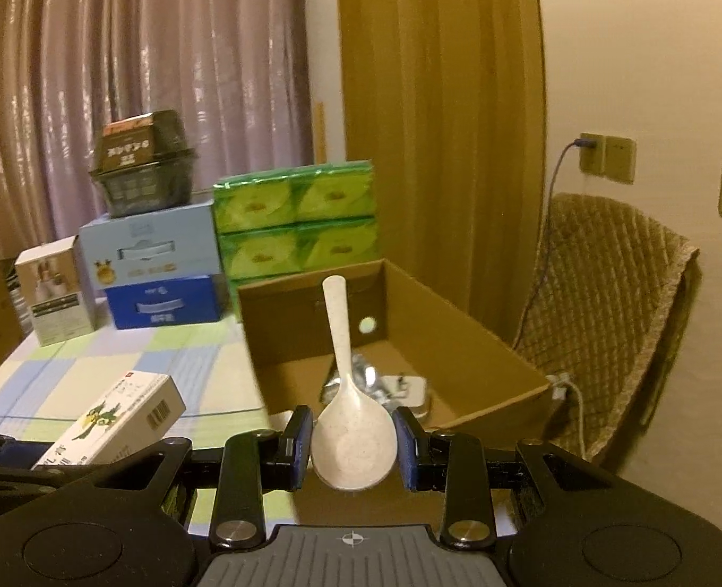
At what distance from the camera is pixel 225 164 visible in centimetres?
150.1

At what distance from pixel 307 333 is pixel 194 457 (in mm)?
465

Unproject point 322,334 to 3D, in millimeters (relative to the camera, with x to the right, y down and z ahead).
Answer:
(-54, 58, 555)

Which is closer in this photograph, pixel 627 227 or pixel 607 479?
pixel 607 479

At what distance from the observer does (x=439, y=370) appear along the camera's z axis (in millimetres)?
457

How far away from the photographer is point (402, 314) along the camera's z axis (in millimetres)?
528

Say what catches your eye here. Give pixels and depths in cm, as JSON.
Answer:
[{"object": "ointment box", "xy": [124, 415], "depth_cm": 17.9}, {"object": "quilted chair", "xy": [607, 315], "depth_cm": 64.6}, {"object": "cardboard box", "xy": [490, 362], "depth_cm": 35.0}, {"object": "white rice spoon", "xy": [353, 431], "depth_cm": 13.2}]

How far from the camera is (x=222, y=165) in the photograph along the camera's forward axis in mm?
1502

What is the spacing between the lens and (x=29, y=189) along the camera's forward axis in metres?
1.267

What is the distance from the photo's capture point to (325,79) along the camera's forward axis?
98.4cm

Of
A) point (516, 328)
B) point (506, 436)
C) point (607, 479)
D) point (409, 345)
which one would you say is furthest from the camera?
point (516, 328)

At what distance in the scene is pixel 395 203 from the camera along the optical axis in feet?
2.816

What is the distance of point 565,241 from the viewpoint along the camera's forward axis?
774 mm

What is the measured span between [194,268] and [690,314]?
2.839ft

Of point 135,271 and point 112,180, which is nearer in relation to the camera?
point 112,180

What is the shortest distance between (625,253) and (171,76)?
1.657 metres

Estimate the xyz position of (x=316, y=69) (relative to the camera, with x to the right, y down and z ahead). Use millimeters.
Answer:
(-147, -766, 1198)

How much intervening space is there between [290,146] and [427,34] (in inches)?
34.70
